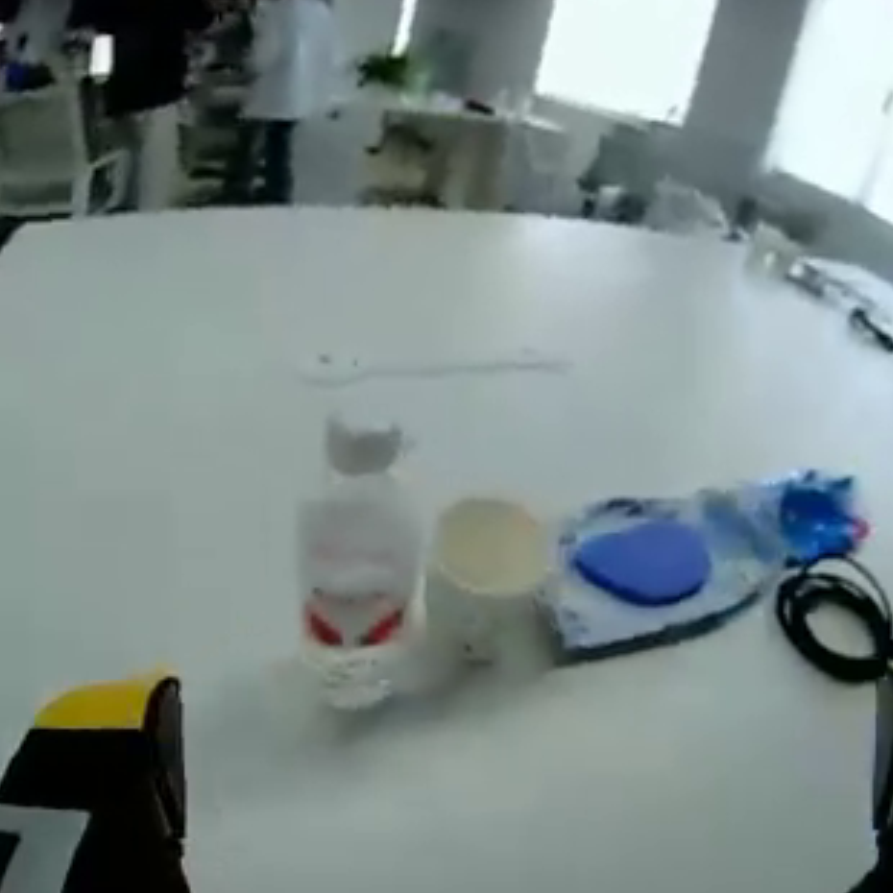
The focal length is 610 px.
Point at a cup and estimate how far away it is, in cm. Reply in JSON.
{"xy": [491, 548], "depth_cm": 31.2}
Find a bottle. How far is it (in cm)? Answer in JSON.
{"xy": [355, 531], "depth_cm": 22.7}
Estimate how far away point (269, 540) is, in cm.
38.1
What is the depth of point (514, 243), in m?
1.039
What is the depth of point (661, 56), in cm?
310.7
